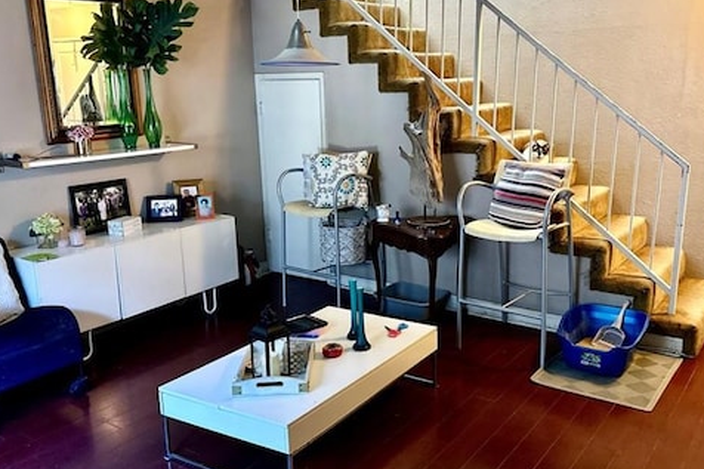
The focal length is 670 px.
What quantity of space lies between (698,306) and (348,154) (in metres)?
2.41

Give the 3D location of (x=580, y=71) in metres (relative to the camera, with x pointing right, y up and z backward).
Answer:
(1.56, 1.11, -4.52)

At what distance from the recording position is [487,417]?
10.4 feet

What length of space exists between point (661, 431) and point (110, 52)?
358 centimetres

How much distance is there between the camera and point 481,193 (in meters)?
4.24

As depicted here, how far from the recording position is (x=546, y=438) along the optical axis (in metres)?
2.96

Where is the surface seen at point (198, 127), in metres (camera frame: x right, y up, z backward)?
(-1.12, 0.78, -4.92)

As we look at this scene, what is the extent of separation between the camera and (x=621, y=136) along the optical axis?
14.6ft

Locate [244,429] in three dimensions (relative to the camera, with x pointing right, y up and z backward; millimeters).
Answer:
(-407, -742, -2558)

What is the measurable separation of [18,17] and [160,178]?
133 cm

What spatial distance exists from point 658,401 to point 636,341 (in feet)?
1.06

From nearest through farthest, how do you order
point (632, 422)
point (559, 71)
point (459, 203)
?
1. point (632, 422)
2. point (459, 203)
3. point (559, 71)

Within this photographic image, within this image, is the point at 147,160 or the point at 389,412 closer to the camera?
the point at 389,412

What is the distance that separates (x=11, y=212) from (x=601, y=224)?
3.53m

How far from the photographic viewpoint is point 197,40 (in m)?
4.80

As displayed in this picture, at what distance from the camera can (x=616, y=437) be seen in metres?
2.96

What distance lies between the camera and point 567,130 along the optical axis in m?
4.66

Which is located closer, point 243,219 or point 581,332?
point 581,332

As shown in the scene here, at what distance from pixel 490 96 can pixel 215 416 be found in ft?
10.9

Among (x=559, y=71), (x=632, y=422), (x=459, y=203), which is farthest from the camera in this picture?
(x=559, y=71)

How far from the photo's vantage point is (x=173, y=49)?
4211 mm

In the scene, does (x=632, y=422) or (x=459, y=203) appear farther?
(x=459, y=203)

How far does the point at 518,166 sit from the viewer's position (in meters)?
3.77
